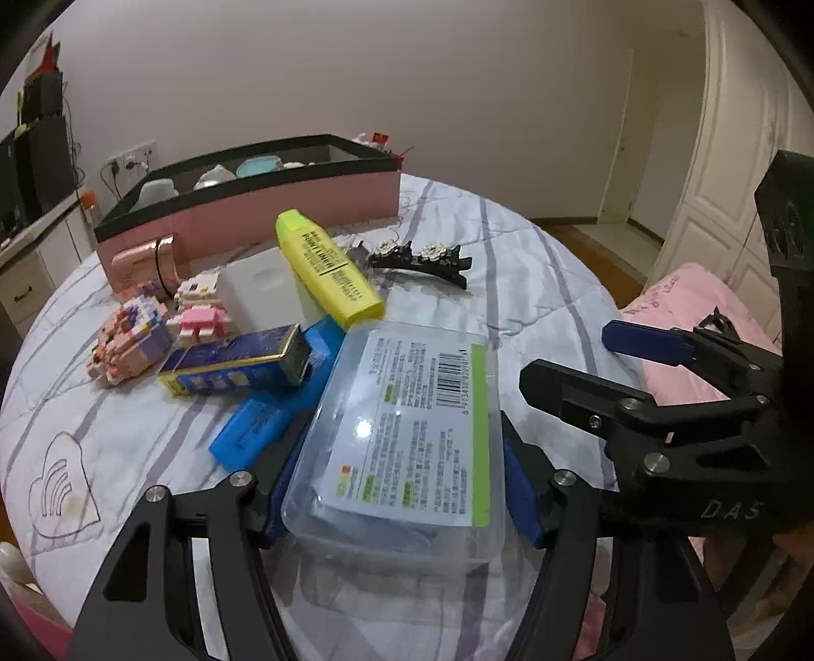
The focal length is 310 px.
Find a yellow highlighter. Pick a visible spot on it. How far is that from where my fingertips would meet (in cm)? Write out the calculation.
Where the fingertips would meet: at (398, 416), depth ≈ 13.1 cm
Yellow highlighter: at (325, 268), depth ≈ 14.1 cm
Ahead = object depth − fingertip depth = 14.1 − 13.1 = 1.0 cm
Right of the fingertips ≈ -3.4 cm
Down from the fingertips ≈ -6.5 cm
Distance = √(ahead² + right² + down²) = √(1.0² + (-3.4)² + (-6.5)²) = 7.4 cm
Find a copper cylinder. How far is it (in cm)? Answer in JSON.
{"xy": [146, 259], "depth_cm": 15.0}
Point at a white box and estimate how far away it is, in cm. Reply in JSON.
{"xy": [259, 295], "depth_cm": 13.5}
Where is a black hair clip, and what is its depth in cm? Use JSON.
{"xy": [423, 259], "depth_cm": 18.7}
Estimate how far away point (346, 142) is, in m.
0.339
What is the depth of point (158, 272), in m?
0.156
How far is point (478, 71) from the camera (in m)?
1.216
